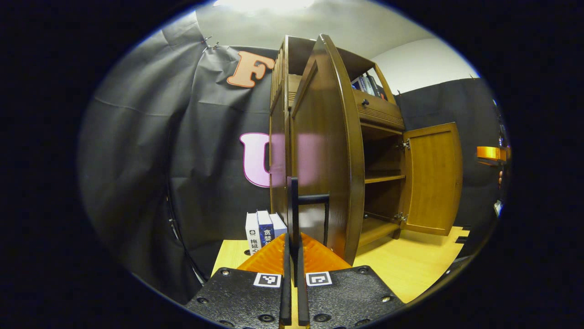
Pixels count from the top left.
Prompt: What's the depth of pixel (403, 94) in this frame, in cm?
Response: Around 103.1 centimeters.

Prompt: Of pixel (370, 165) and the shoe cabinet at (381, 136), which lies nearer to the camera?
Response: Closer: the shoe cabinet at (381, 136)

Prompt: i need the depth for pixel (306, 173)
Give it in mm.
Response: I'd estimate 242 millimeters.

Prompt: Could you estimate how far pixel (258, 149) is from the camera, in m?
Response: 0.640 meters from the camera.

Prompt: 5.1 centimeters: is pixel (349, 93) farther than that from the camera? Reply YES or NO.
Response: YES.

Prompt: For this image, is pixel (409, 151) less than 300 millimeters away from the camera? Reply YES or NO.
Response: NO.

